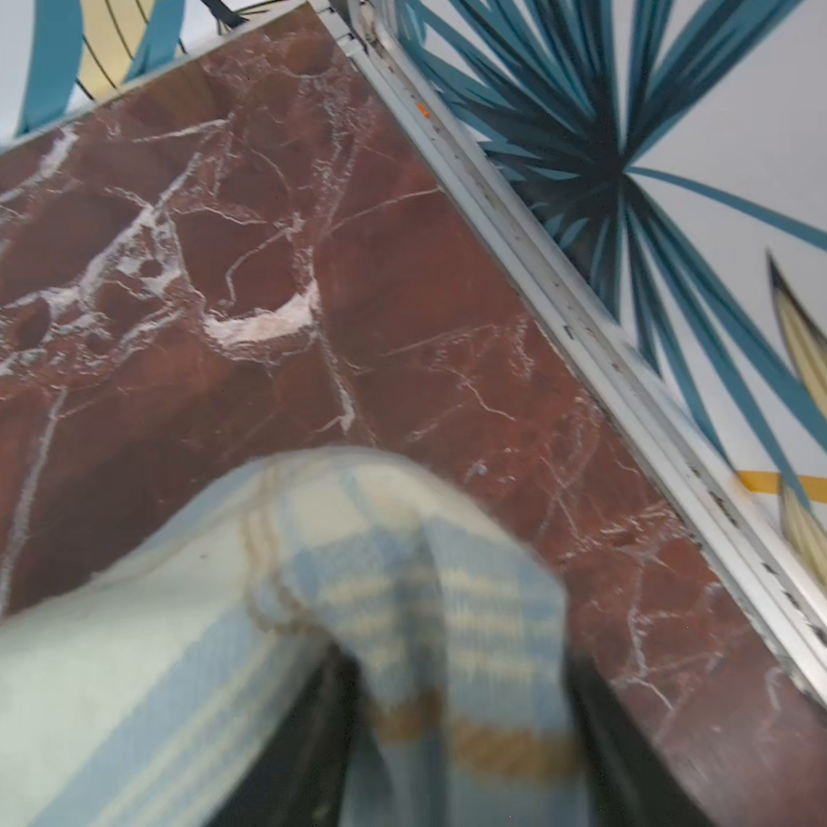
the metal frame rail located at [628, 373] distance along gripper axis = 21.9 cm.
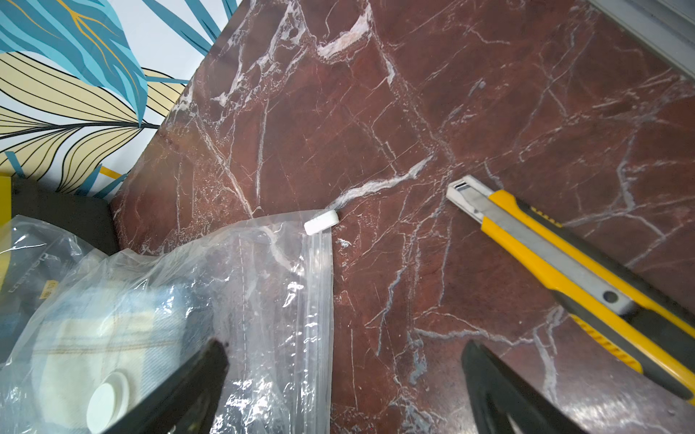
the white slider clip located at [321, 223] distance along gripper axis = 13.9 cm.
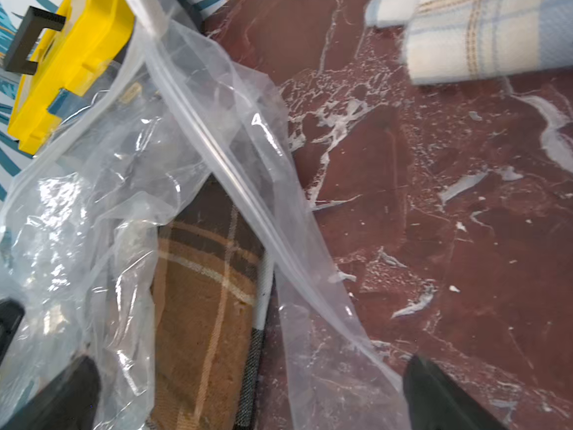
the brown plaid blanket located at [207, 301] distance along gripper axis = 16.8 cm.
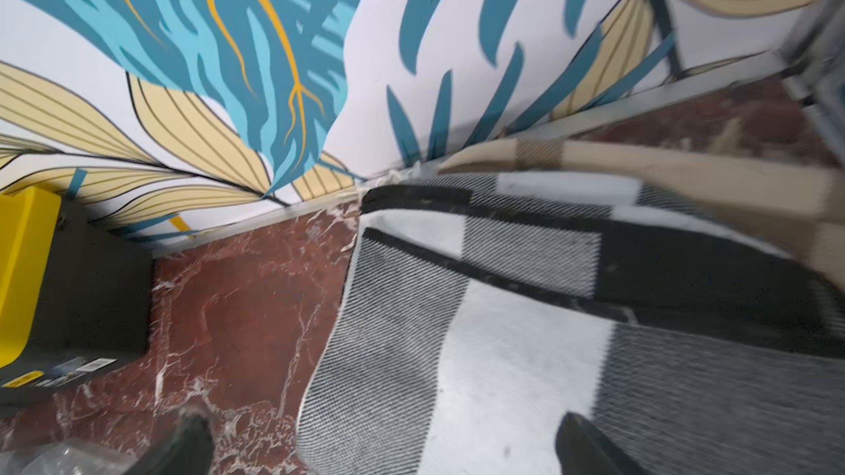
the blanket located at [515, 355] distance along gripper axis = 7.6 cm.
